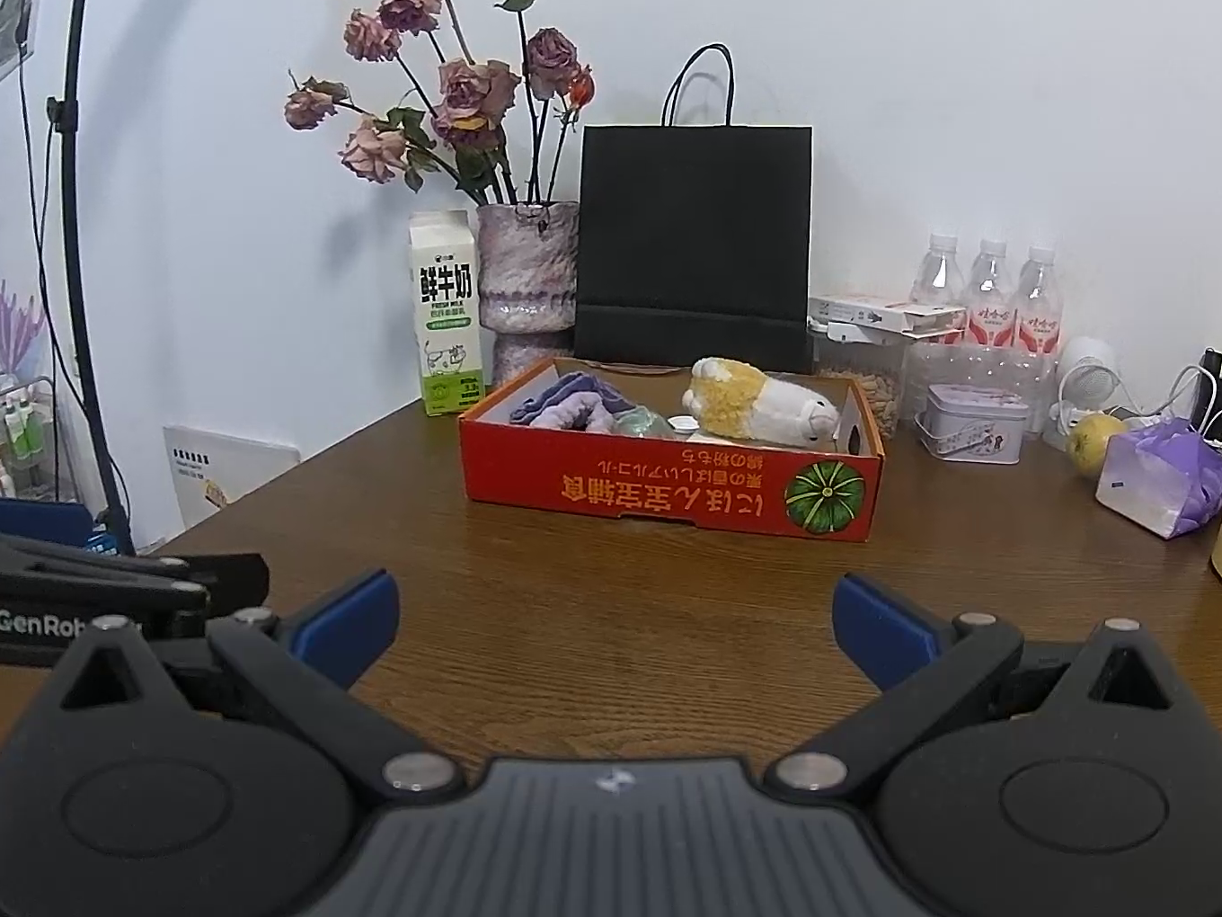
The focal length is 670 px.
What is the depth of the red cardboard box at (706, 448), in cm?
51.4
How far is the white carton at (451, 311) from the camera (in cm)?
77.0
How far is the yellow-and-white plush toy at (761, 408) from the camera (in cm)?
52.8
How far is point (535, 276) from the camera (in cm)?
73.2
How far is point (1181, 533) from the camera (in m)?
0.440
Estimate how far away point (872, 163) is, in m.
0.700
